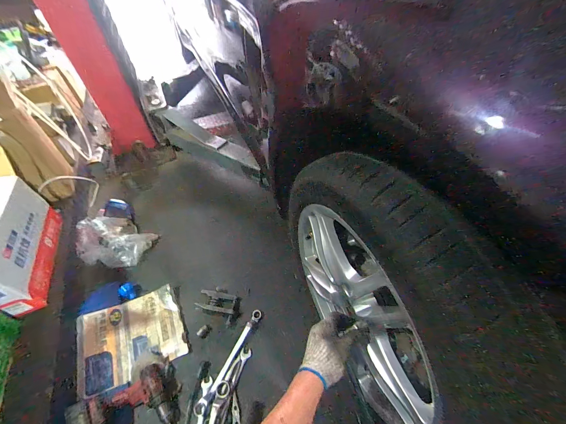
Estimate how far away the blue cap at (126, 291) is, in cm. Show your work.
Edges: (117, 291), (136, 291)
True span ≈ 7.2 cm
Span in the image = 136 - 117 = 19 px
Focal length ≈ 260 px
Depth = focal length × true span / span in the image = 260 × 7.2 / 19 = 98.5 cm
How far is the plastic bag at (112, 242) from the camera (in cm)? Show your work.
Edges: (76, 231), (159, 239)
True span ≈ 35.2 cm
Span in the image = √((159 - 76)² + (239 - 231)²) = 83 px
Depth = focal length × true span / span in the image = 260 × 35.2 / 83 = 110.3 cm
